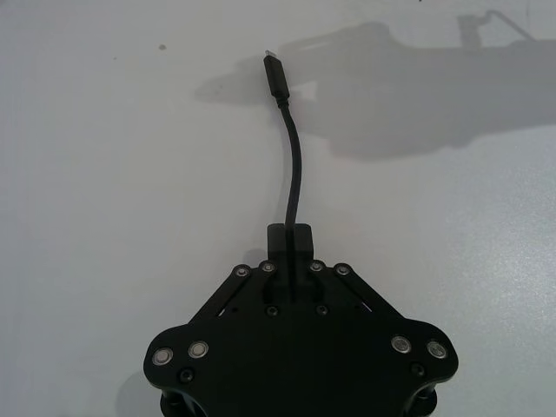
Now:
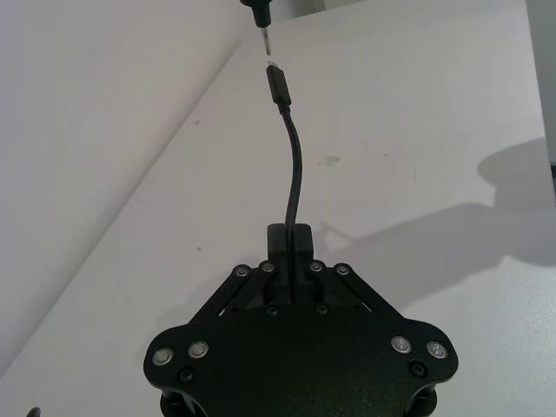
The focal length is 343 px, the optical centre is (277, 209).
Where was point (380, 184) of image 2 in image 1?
[481, 15]
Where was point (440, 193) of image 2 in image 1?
out of view
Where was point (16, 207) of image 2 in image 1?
out of view
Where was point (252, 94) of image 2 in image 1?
out of view
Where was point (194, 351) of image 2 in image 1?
on the gripper
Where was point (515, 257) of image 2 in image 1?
out of view
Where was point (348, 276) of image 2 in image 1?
on the gripper
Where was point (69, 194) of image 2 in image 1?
out of view
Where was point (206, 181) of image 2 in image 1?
out of view
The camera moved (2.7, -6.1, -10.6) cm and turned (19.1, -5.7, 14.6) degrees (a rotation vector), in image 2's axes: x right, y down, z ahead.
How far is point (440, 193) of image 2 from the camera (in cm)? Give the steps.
Match in image 1: out of view, so can't triangulate
Depth ≈ 32.9 cm
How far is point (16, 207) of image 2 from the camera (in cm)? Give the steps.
Match in image 1: out of view, so can't triangulate
Depth ≈ 40.5 cm
